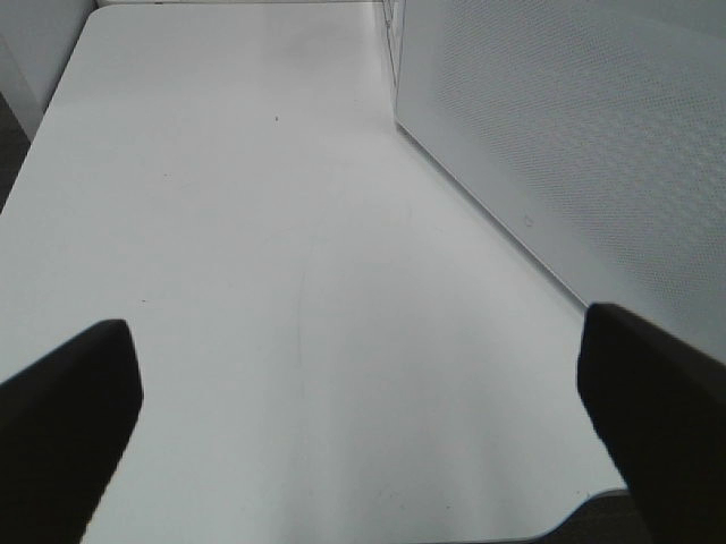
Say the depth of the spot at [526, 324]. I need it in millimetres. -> It's roughly 405 millimetres from the lens.
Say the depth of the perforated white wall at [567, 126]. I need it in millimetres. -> It's roughly 345 millimetres from the lens.
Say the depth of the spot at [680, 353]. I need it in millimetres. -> It's roughly 97 millimetres from the lens.
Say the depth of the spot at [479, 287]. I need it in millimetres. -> It's roughly 425 millimetres from the lens.
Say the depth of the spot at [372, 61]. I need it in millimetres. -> It's roughly 606 millimetres from the lens.
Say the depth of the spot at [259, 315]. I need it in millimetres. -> It's roughly 408 millimetres from the lens.
